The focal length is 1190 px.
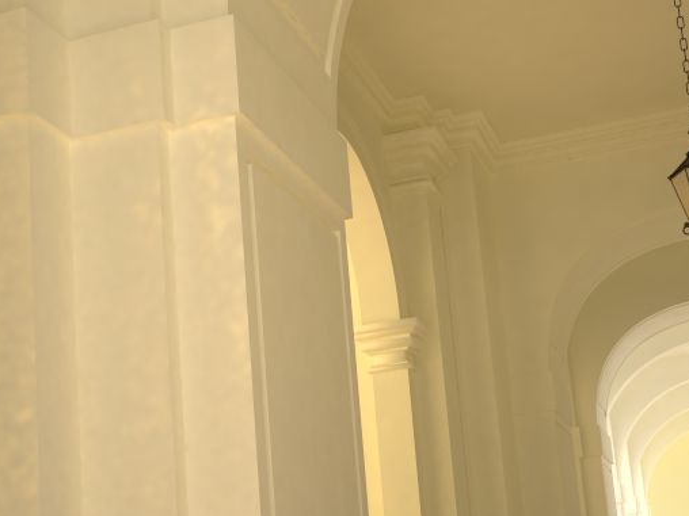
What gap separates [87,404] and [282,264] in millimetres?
1044

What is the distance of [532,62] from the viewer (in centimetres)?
1157

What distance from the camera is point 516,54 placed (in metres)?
11.4

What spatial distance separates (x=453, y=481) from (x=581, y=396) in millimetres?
6521

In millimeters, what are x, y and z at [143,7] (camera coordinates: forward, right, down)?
(5042, -831, -1021)

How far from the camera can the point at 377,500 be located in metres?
11.2

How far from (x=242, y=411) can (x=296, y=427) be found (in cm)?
47

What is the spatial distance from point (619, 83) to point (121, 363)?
339 inches

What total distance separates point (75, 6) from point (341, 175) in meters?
1.60

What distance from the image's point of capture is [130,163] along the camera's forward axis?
487 centimetres

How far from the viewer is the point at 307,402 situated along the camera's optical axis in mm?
5126

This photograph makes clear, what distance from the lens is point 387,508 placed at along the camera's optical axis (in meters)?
10.8

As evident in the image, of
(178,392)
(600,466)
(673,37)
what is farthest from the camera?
(600,466)

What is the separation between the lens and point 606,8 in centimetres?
1068

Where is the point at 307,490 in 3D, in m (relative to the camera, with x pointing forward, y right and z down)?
(4.94, -0.16, 0.98)

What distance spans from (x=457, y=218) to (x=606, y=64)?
2.12 m

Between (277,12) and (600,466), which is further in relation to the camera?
(600,466)

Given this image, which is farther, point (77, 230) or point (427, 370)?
point (427, 370)

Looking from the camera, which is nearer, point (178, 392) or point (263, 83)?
point (178, 392)

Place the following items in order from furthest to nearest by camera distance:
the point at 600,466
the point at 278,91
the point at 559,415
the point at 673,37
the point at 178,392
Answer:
1. the point at 600,466
2. the point at 559,415
3. the point at 673,37
4. the point at 278,91
5. the point at 178,392

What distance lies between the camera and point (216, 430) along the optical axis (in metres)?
4.55

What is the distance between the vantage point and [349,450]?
5581 mm

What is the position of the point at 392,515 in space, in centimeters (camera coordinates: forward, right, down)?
(1073, 44, 237)
